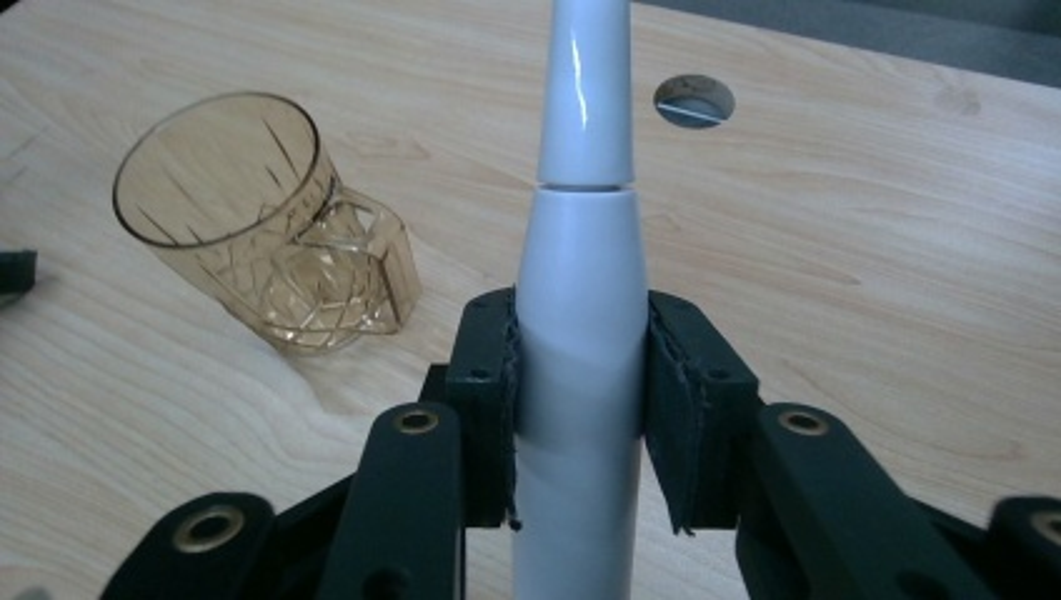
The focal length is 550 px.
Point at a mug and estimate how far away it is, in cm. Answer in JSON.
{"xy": [256, 226], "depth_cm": 18.6}
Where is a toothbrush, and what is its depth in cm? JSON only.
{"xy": [581, 338], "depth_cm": 8.6}
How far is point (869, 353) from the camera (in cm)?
25.2
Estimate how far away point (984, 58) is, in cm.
110.3
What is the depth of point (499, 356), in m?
0.080
